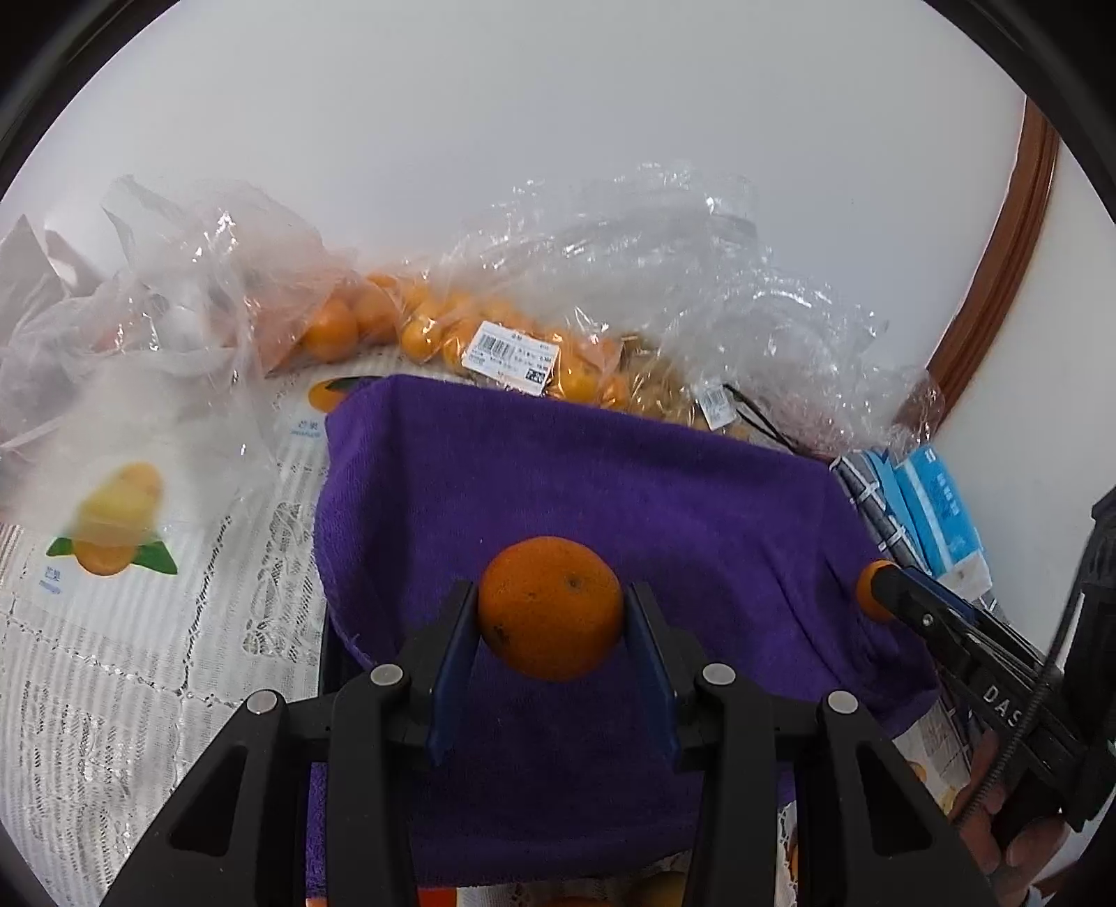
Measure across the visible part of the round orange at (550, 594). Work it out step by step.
Actual size: about 3.9 cm
Edge pixels: (550, 536), (550, 680)
Size in the image = 680 - 536 = 144 px
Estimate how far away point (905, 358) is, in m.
0.45
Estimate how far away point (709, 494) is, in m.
0.26
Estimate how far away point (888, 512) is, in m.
0.25
